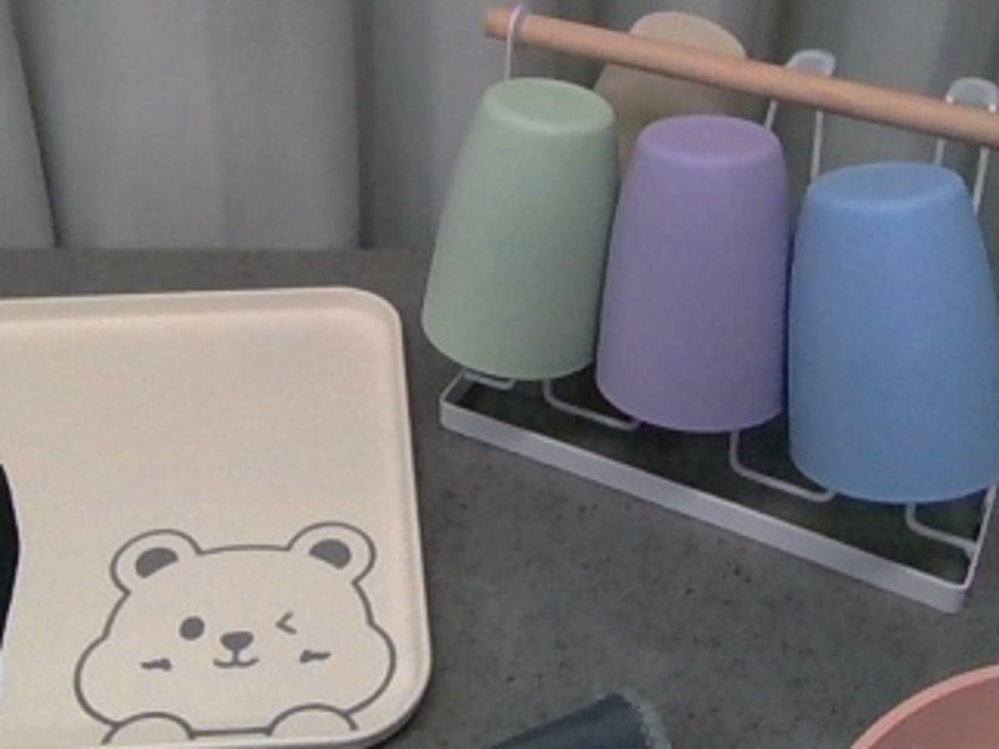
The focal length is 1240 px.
To center the pink bowl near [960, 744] on the tool axis, the gripper moves 14.1 cm to the right and 21.4 cm down.
By my estimate, the pink bowl is 32.6 cm from the camera.
